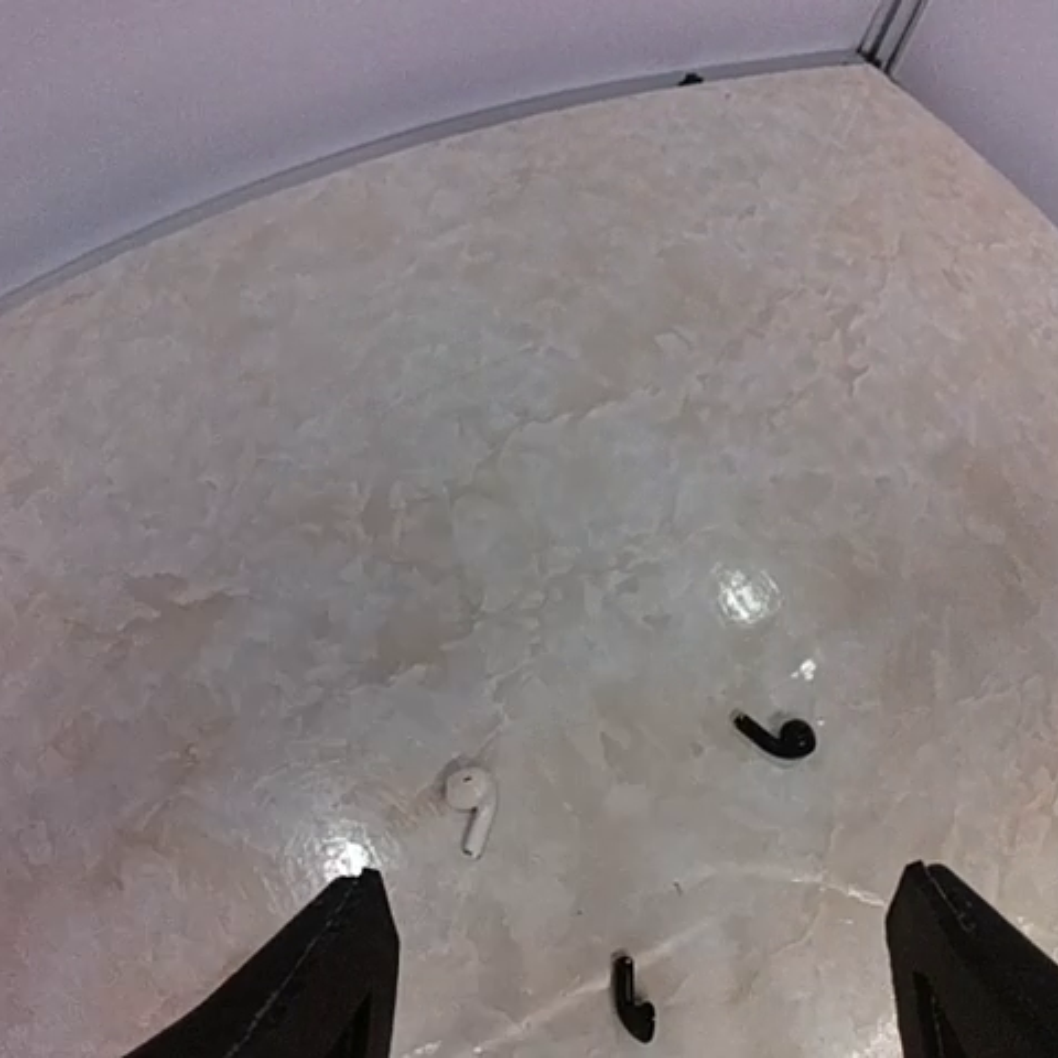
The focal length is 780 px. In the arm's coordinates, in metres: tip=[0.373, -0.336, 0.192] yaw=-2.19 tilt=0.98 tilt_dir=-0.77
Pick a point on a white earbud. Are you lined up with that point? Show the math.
White earbud: pixel (468, 805)
Spot straight below the gripper: (531, 923)
Offset right in the image ≈ -0.023 m
Offset up in the image ≈ 0.043 m
Image right, in the arm's axes = (cos(yaw), sin(yaw)) = (cos(-2.19), sin(-2.19)) = (-0.580, -0.814)
Image up, in the arm's axes = (-sin(yaw), cos(yaw)) = (0.814, -0.580)
Move = offset right × image right + offset up × image up = -0.023 × (-0.580, -0.814) + 0.043 × (0.814, -0.580) = (0.048, -0.006) m
Target = tip + move = (0.373, -0.336) + (0.048, -0.006) = (0.421, -0.342) m
Length of the move = √(0.048² + (-0.006)²) = 0.048 m
Lined up (within 0.02 m)? 0.048 ≥ 0.02, so no
